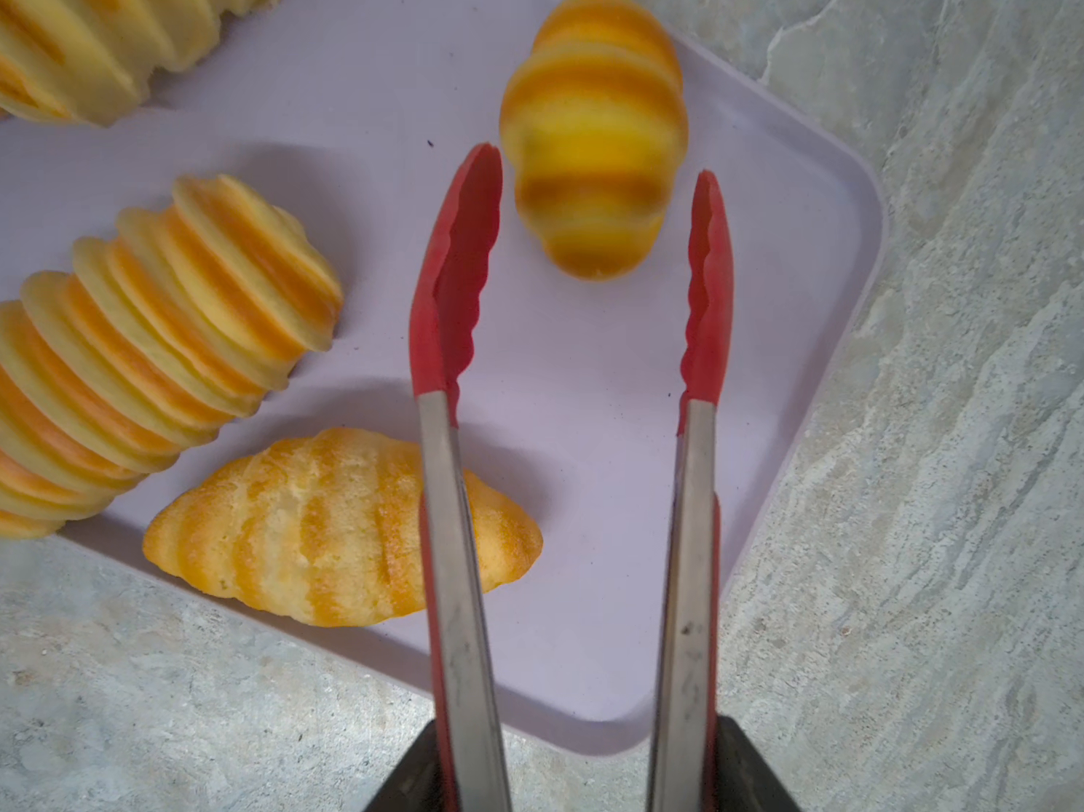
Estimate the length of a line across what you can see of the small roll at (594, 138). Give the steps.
Actual size ≈ 6.6 cm
Edge pixels: (500, 138), (688, 138)
Size in the image = 688 - 500 = 188 px
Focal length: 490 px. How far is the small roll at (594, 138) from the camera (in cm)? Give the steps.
Depth = focal length × actual size / size in the image = 490 × 6.6 / 188 = 17.2 cm
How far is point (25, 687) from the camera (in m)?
0.201
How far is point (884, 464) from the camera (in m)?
0.233
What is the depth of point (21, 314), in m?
0.155
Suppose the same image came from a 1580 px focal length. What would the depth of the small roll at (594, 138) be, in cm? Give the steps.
Depth = focal length × actual size / size in the image = 1580 × 6.6 / 188 = 55.5 cm
